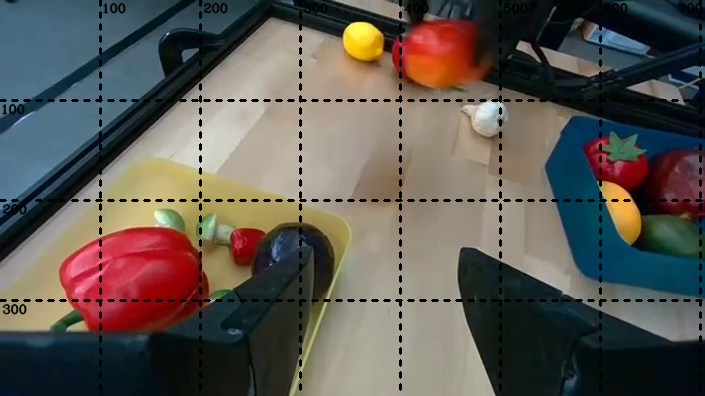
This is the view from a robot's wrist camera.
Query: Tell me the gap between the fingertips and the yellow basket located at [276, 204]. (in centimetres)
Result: Around 24.0 centimetres.
